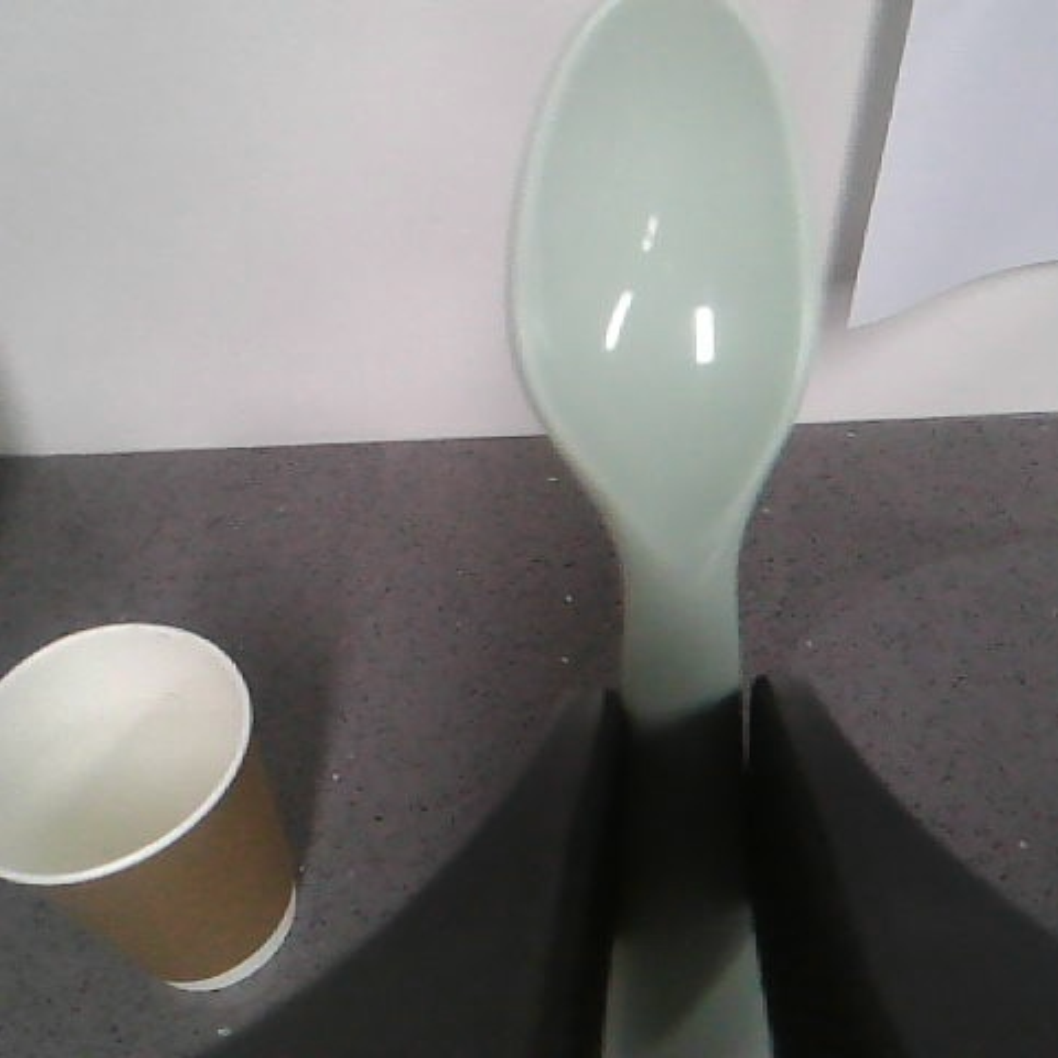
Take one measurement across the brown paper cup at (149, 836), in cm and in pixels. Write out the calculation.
Physical size ≈ 12.2 cm
Opposite edges: (149, 624), (149, 970)
Size in pixels = 970 - 624 = 346 px
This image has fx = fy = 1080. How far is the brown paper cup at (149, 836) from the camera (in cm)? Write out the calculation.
Distance from the camera = focal length * physical size / size in pixels = 1080 * 12.2 / 346 = 38.1 cm
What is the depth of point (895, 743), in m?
0.487
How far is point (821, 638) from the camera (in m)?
0.526
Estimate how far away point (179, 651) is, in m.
0.362
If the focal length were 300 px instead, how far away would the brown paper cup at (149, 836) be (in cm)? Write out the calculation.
Distance from the camera = focal length * physical size / size in pixels = 300 * 12.2 / 346 = 10.6 cm
